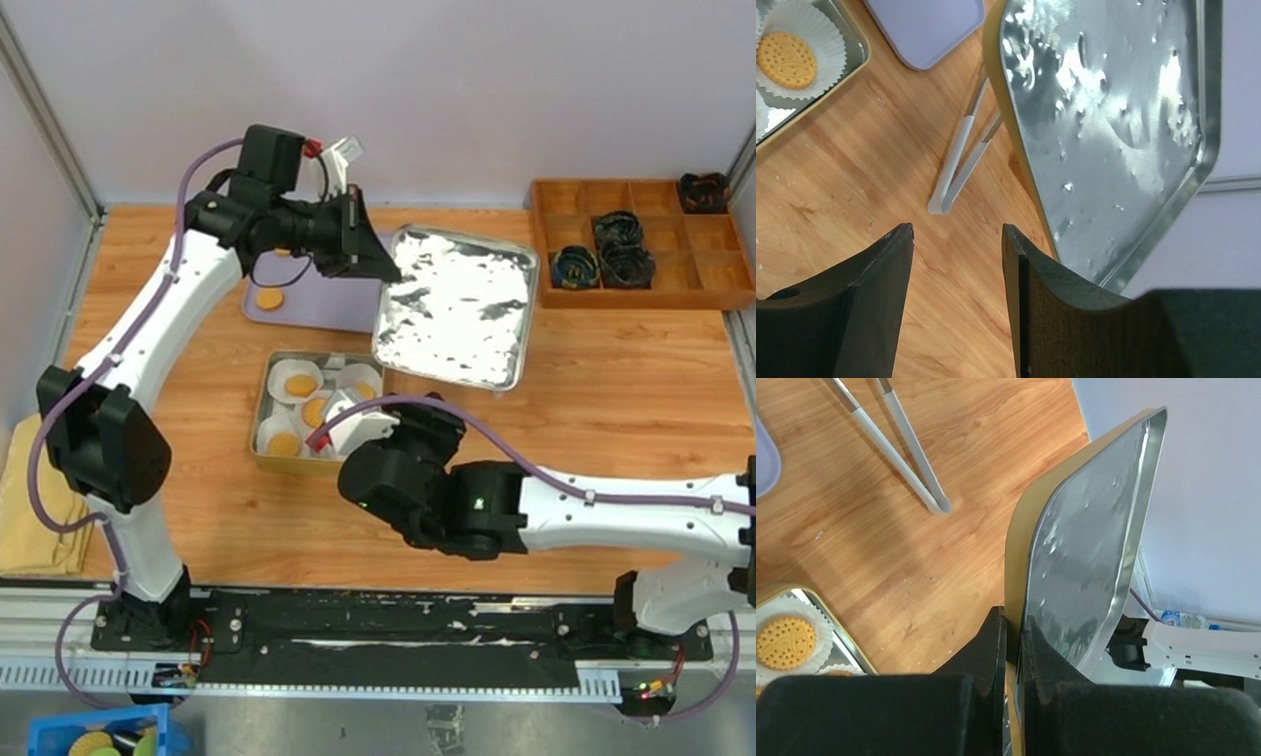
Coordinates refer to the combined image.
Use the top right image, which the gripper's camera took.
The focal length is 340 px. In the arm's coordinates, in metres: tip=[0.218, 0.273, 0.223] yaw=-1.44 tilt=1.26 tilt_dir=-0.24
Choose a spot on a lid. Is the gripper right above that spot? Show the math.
Lid: at (1104, 117)
Going straight down, the gripper lands at: (778, 245)
Offset right in the image ~ 0.062 m
Offset up in the image ~ 0.061 m
Image right, in the arm's axes = (cos(yaw), sin(yaw)) = (cos(-1.44), sin(-1.44)) = (0.130, -0.991)
Image up, in the arm's axes = (-sin(yaw), cos(yaw)) = (0.991, 0.130)
Move = offset right * image right + offset up * image up = 0.062 * (0.130, -0.991) + 0.061 * (0.991, 0.130) = (0.069, -0.054) m
Target = tip + move = (0.218, 0.273) + (0.069, -0.054) = (0.287, 0.219) m
Length of the move = sqrt(0.069**2 + (-0.054)**2) = 0.088 m
Lined up (within 0.02 m)? 0.088 >= 0.02, so no
